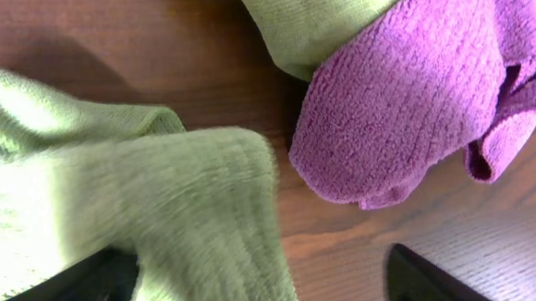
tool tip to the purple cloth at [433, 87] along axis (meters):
0.087
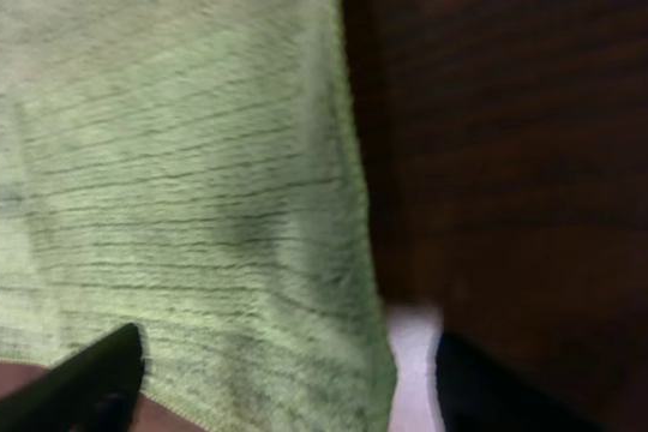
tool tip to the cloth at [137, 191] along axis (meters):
0.053
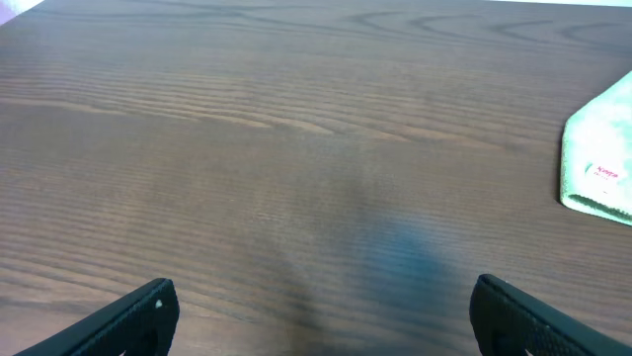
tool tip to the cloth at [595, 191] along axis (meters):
0.160
